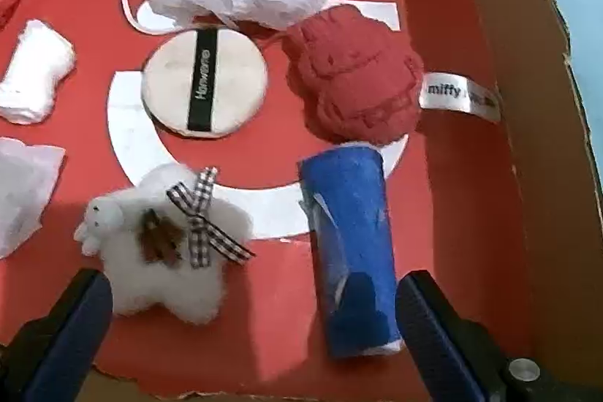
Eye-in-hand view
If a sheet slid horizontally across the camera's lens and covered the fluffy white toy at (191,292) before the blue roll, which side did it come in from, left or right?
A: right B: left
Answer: B: left
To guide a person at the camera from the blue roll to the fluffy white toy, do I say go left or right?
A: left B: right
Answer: A: left
